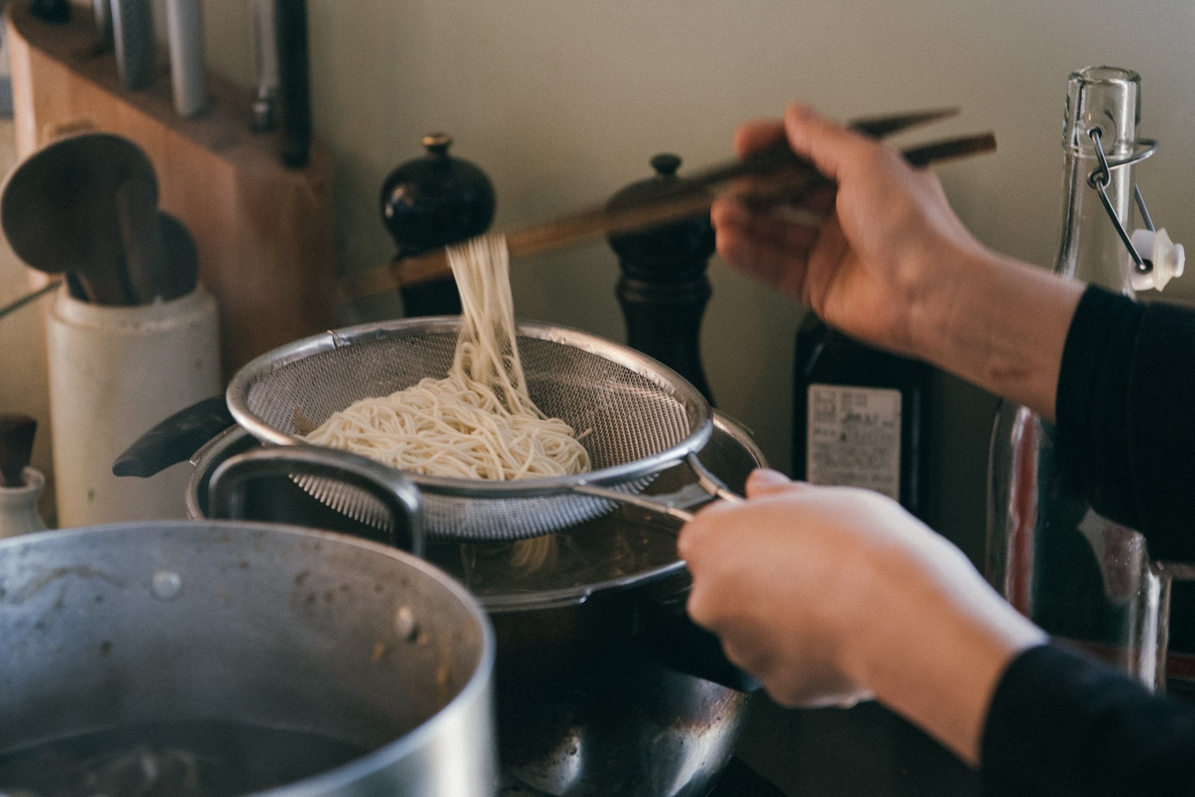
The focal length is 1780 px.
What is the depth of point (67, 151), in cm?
93.9
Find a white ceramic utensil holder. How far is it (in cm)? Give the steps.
Location: (124, 397)
Edges: (91, 524), (148, 304)
Span in pixels = √((148 - 91)² + (524 - 304)²) = 227 px
Actual span ≈ 12.6 cm
Distance = focal length · actual span / span in pixels = 1780 · 12.6 / 227 = 98.8 cm
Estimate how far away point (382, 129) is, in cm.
108.9
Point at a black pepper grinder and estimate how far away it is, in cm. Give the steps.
Location: (664, 278)
Edges: (652, 159), (710, 402)
Span in pixels = √((710 - 652)² + (402 - 159)²) = 250 px
Actual span ≈ 13.6 cm
Distance = focal length · actual span / span in pixels = 1780 · 13.6 / 250 = 96.8 cm
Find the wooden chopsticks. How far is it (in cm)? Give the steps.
Location: (675, 199)
Edges: (340, 285), (986, 132)
Span in pixels = √((986 - 340)² + (285 - 132)²) = 664 px
Actual span ≈ 27.8 cm
Distance = focal length · actual span / span in pixels = 1780 · 27.8 / 664 = 74.5 cm
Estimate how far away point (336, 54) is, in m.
1.082
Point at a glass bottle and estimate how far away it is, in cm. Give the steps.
Location: (1024, 473)
Edges: (1072, 645), (1096, 67)
Span in pixels = √((1096 - 1072)² + (645 - 67)²) = 578 px
Actual span ≈ 27.8 cm
Distance = focal length · actual span / span in pixels = 1780 · 27.8 / 578 = 85.6 cm
